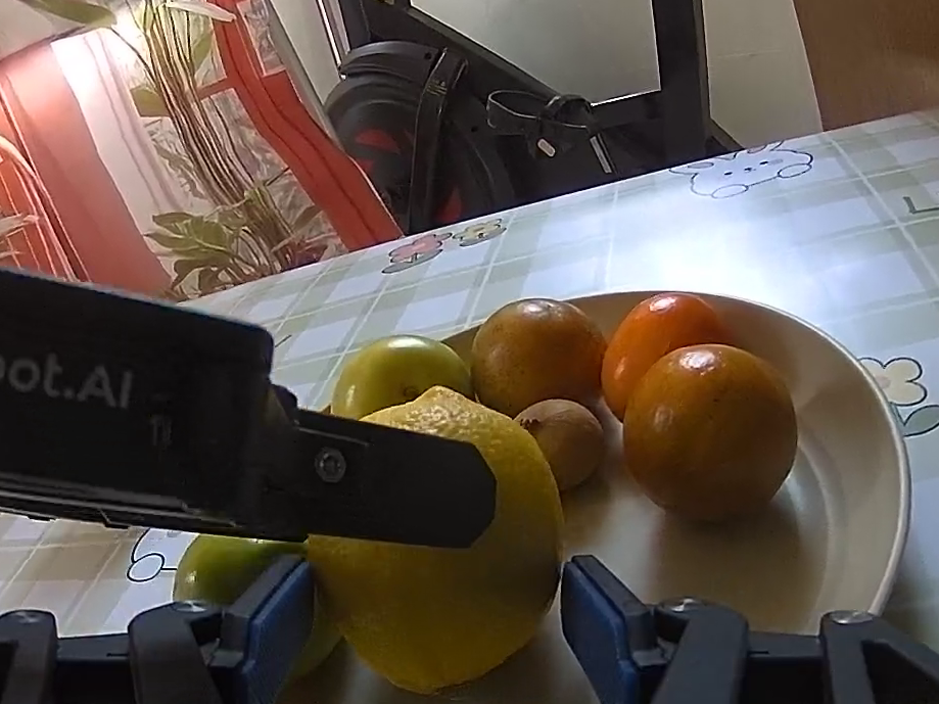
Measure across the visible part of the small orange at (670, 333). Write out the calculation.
Physical size ≈ 3.7 cm
Edge pixels: (602, 381), (710, 305)
Apparent size = √((710 − 602)² + (381 − 305)²) = 132 px
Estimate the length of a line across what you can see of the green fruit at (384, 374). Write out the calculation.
Physical size ≈ 4.0 cm
Edge pixels: (335, 385), (462, 359)
Apparent size = √((462 − 335)² + (385 − 359)²) = 130 px
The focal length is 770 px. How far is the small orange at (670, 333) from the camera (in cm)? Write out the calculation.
Depth = focal length × physical size / apparent size = 770 × 3.7 / 132 = 21.6 cm
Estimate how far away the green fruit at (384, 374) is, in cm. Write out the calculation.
Depth = focal length × physical size / apparent size = 770 × 4.0 / 130 = 23.7 cm
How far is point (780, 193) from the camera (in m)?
0.326
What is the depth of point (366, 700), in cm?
17.3
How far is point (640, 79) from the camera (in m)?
1.239
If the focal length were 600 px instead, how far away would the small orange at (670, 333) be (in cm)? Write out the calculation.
Depth = focal length × physical size / apparent size = 600 × 3.7 / 132 = 16.8 cm
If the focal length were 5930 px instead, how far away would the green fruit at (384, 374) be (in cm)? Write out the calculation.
Depth = focal length × physical size / apparent size = 5930 × 4.0 / 130 = 182.5 cm
